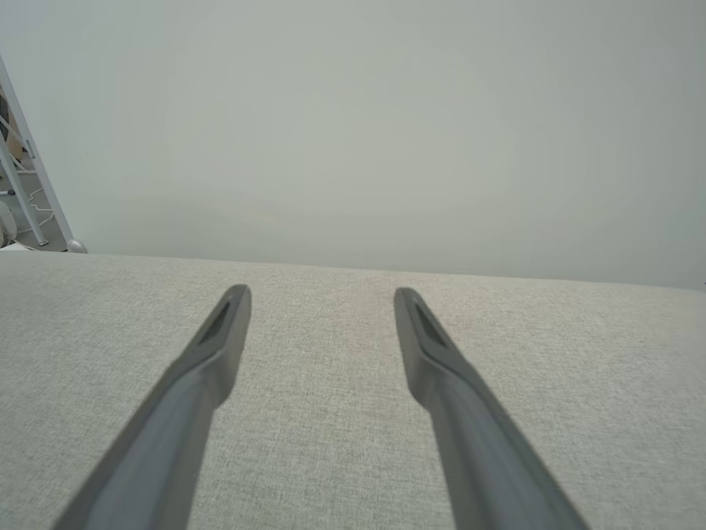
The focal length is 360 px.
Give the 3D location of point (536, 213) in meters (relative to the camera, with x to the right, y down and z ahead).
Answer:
(0.240, -0.069, 0.507)

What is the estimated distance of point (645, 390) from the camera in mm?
247

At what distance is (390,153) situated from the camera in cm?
49.4

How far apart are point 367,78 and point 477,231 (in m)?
0.255

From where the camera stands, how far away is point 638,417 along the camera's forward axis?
0.746 feet

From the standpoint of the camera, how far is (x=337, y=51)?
439 mm

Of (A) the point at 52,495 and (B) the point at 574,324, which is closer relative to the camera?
(A) the point at 52,495

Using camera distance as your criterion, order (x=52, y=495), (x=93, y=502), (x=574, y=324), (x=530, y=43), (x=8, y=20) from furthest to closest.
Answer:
(x=8, y=20)
(x=530, y=43)
(x=574, y=324)
(x=52, y=495)
(x=93, y=502)

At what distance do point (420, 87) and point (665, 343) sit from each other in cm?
35.0

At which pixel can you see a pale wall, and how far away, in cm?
(354, 110), 47.2 cm

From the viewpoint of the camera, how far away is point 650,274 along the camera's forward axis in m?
0.526

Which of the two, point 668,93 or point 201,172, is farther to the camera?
point 201,172

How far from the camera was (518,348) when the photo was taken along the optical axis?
0.276 metres

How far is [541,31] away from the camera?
404mm

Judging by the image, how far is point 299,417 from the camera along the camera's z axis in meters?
0.213

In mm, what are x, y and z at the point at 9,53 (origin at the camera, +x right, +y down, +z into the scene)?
(-549, -342, 495)

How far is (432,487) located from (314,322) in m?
0.143

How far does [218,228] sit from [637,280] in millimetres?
630
